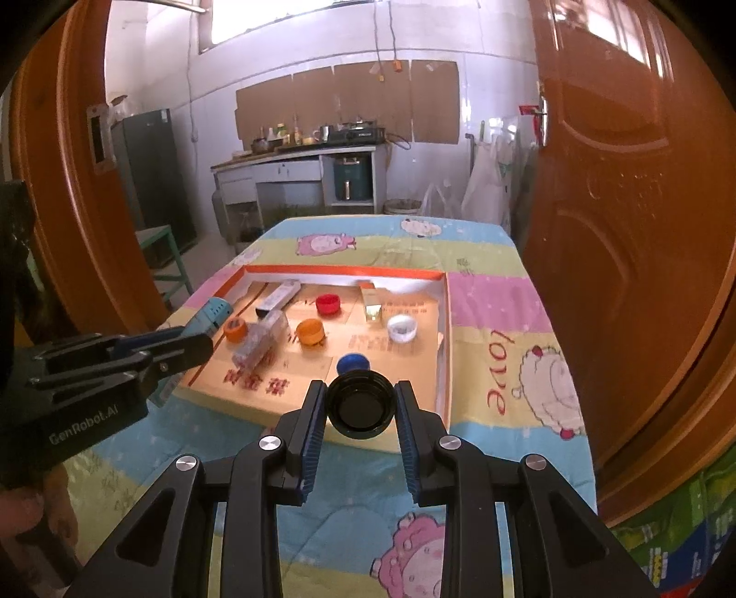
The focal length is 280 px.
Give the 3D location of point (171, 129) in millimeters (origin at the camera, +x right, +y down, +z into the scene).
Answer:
(-1821, -1773, 1802)

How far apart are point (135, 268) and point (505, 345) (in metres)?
0.491

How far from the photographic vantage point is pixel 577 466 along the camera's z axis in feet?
0.535

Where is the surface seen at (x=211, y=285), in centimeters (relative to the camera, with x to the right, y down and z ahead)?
(-25.6, -5.0, 43.2)

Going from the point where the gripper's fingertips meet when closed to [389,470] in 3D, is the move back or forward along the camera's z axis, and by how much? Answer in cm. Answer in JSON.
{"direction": "forward", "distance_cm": 6.0}

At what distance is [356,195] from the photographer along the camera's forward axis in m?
1.712

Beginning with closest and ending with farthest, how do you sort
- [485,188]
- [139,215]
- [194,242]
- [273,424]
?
1. [273,424]
2. [485,188]
3. [139,215]
4. [194,242]

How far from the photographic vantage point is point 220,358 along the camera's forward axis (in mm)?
294

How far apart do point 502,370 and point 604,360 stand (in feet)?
1.386

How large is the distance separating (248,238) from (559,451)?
230.8 cm

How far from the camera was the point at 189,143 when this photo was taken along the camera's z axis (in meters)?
2.042

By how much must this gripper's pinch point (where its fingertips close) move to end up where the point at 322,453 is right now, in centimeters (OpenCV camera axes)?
(-3.3, 7.3, 7.6)

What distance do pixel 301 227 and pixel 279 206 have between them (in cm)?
159.0

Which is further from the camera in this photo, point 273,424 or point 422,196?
point 422,196

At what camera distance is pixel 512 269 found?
0.415 metres

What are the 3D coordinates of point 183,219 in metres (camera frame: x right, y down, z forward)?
(-1.817, -0.969, 2.350)

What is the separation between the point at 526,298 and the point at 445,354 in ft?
0.616

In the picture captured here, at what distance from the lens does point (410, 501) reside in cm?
16.9

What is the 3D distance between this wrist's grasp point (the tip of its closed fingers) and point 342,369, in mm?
128

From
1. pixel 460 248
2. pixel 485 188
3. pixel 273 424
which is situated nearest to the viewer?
pixel 273 424

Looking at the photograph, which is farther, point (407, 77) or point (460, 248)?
point (407, 77)

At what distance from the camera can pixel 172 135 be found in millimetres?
1853

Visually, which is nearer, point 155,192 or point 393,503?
point 393,503

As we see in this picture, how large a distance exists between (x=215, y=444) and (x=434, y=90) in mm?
2206

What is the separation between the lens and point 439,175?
6.025 ft

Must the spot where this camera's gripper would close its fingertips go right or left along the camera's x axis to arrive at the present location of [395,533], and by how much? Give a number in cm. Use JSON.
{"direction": "right", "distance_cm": 2.1}

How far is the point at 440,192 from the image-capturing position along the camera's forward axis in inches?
48.64
